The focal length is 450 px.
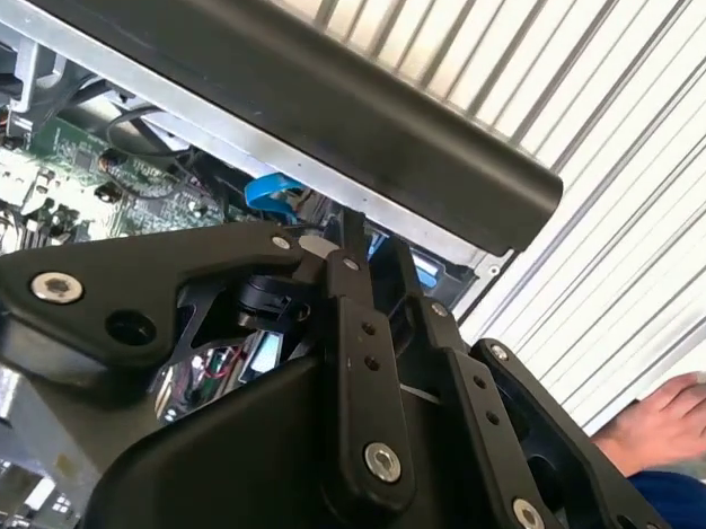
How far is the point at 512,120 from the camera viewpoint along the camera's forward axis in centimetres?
31.1

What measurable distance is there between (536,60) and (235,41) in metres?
0.221

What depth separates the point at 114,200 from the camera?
346 mm

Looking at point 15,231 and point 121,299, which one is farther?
point 15,231

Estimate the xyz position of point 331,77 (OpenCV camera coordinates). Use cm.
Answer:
(-0.8, -6.6, 15.7)

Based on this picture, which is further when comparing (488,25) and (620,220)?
(620,220)

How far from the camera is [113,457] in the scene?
6.1cm

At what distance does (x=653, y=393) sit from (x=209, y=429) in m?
0.623

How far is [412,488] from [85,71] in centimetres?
23.5

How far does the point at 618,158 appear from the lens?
320 mm

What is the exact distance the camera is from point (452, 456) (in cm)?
8.1

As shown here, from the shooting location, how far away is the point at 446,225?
0.179 metres

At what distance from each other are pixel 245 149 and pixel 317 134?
0.029 metres

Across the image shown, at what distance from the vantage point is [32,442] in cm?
6.6

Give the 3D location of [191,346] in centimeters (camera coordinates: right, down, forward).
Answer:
(-3.5, 1.8, 9.7)

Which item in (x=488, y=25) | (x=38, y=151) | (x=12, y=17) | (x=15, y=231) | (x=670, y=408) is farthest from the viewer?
(x=670, y=408)

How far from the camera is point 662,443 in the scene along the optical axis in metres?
0.546

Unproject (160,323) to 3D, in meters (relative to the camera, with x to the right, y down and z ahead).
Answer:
(-0.031, 0.009, 0.072)

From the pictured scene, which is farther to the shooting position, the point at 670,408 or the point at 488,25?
the point at 670,408

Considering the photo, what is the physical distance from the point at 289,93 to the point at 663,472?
3.178 ft

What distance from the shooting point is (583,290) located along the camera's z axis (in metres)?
0.372

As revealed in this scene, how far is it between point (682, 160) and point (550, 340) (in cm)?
17.5

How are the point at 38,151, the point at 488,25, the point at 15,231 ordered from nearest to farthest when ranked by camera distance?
the point at 488,25 < the point at 38,151 < the point at 15,231
